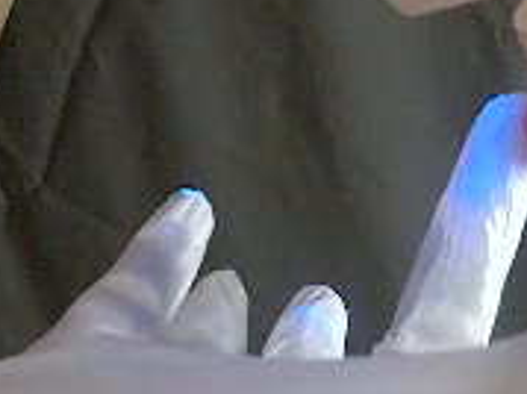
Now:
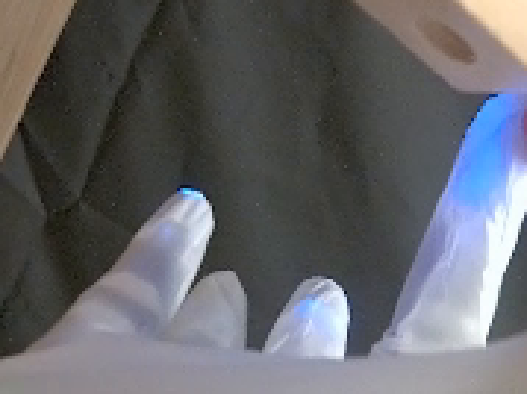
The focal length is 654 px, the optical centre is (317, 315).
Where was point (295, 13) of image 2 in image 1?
out of view
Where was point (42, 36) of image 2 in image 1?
out of view
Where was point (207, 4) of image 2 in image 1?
out of view
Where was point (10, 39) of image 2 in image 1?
out of view
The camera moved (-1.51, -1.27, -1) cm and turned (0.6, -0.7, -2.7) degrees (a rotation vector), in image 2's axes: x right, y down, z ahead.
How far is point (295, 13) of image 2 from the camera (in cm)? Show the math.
In image 1: out of view, so can't triangulate
Depth by eye ~ 50.1 cm
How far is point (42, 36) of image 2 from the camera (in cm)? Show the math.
In image 1: out of view, so can't triangulate
Depth by eye ~ 44.0 cm
